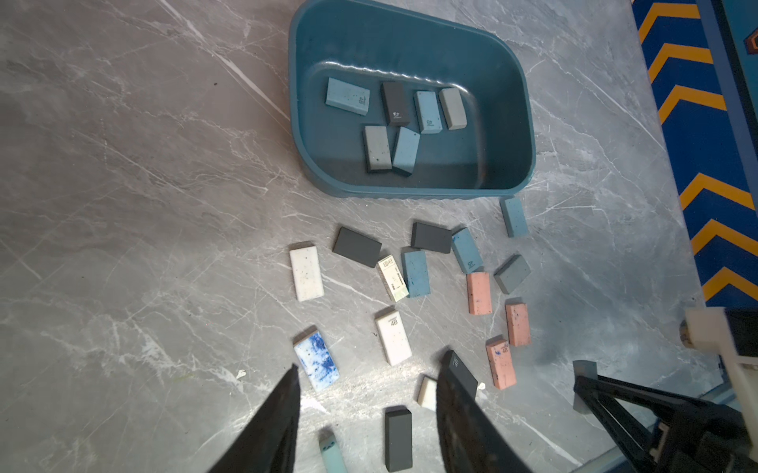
### If this image loads line by line from the top down, which of the blue eraser seen at [346, 95] or the grey-blue eraser seen at [414, 258] appears on screen first? Format: JSON
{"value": "the blue eraser"}

### Suppose a straight sweep across the picture passes the blue-grey eraser seen at [464, 245] and then the blue eraser seen at [346, 95]. Does it end on the left or right side? Format: JSON
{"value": "left"}

### If the blue eraser seen at [346, 95] is tapped gently on its left side as the camera sees it, so it shifts a bit, are the blue-grey eraser seen at [464, 245] and the blue eraser seen at [346, 95] further apart or closer together afterwards? Format: JSON
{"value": "closer together"}

